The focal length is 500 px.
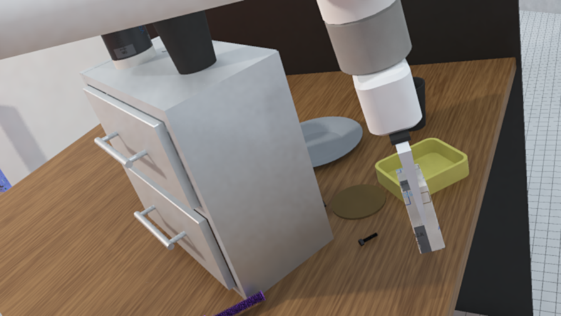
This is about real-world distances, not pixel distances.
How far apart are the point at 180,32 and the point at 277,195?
0.829 feet

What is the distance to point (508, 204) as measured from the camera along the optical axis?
1.367m

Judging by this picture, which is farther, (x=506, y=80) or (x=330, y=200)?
(x=506, y=80)

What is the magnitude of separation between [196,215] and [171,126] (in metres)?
0.155

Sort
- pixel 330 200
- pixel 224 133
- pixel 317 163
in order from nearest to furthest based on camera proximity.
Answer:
pixel 224 133 < pixel 330 200 < pixel 317 163

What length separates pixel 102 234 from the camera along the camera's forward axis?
0.990 metres

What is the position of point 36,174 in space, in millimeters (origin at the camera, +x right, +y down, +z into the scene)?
(-666, 45, 1354)

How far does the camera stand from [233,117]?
61.6 cm

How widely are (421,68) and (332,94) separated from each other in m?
0.227

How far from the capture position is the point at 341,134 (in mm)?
1050

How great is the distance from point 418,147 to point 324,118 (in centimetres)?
28.0

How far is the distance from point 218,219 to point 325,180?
33.0 centimetres

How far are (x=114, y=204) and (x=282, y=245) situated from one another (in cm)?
51.3

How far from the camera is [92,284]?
0.856 meters

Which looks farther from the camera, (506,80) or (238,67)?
(506,80)

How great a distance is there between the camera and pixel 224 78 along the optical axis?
0.598m

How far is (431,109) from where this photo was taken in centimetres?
104.5

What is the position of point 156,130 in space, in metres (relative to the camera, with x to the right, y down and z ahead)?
(-0.148, -0.033, 0.590)

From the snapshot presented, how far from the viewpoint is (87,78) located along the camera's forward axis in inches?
31.84

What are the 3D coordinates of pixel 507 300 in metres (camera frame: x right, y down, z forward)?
(0.716, 0.449, 1.564)

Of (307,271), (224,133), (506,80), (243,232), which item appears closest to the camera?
(224,133)

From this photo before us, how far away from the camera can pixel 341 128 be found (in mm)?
1065

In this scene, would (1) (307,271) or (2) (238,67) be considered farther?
(1) (307,271)
